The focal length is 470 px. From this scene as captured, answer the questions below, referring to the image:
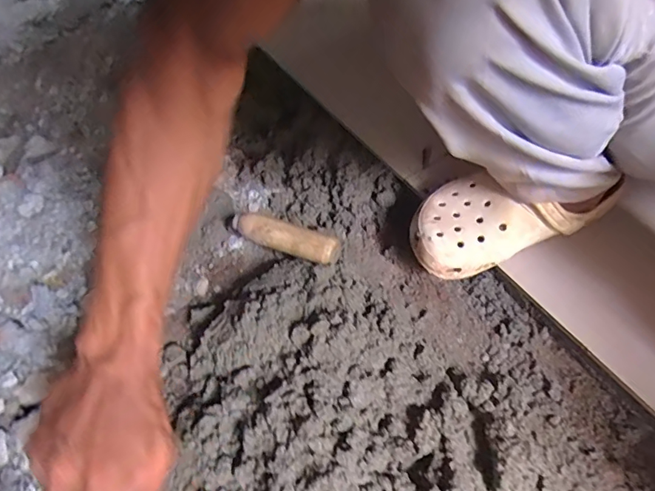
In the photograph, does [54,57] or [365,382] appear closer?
[365,382]

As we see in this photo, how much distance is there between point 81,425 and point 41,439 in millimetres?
26

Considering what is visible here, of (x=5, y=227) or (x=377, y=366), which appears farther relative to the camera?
(x=5, y=227)

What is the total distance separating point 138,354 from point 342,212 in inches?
12.84

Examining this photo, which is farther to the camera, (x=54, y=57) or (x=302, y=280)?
(x=54, y=57)

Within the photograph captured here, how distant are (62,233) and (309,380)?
38.7cm

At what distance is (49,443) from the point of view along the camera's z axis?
0.290 meters

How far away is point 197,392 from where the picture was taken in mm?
453

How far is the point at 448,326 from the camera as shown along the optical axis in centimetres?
50.4

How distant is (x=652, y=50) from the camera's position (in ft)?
0.800

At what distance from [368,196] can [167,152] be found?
0.317m

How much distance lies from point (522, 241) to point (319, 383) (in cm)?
25.5

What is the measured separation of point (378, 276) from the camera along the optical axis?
54.2cm

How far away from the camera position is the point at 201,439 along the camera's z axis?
407 millimetres

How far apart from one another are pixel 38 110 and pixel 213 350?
516 millimetres

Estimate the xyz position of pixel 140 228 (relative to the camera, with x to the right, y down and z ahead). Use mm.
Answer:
(-127, -11, 318)

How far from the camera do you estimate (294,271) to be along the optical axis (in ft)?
1.606

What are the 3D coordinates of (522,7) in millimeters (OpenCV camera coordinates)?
(78, -95, 195)

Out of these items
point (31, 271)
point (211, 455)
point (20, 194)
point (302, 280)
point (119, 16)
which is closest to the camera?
point (211, 455)

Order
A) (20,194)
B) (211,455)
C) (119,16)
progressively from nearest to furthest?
(211,455), (20,194), (119,16)

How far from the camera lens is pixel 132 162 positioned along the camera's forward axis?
0.308m

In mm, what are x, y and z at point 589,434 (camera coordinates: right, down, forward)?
(245, 177, 432)

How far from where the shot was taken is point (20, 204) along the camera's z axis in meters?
0.604
